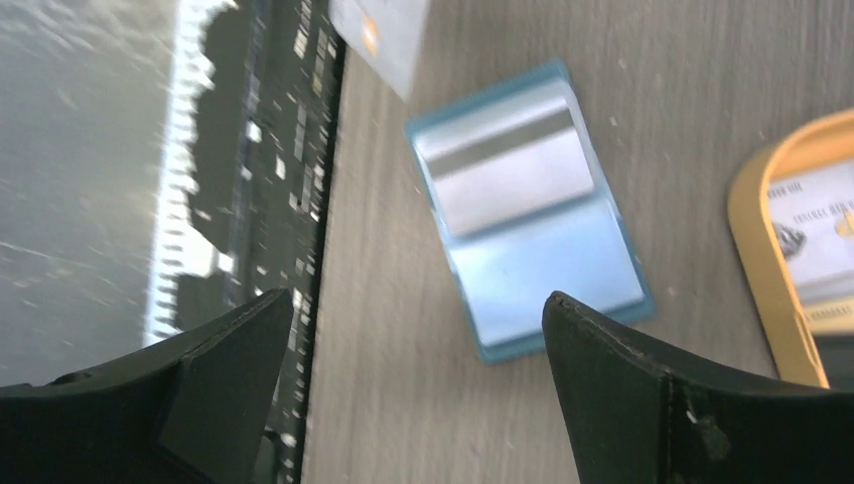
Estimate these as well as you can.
The TCP must translate sideways to align with the white VIP credit card near (811, 197), by 20 cm right.
The gripper's remaining advance to be level with the white VIP credit card near (811, 197) is 8 cm.
For the fingers to line up with the card holder near (526, 214), the hand should shift 6 cm right.
The forward offset of the card holder near (526, 214) from the gripper's fingertips along the gripper's pointing direction is 9 cm.
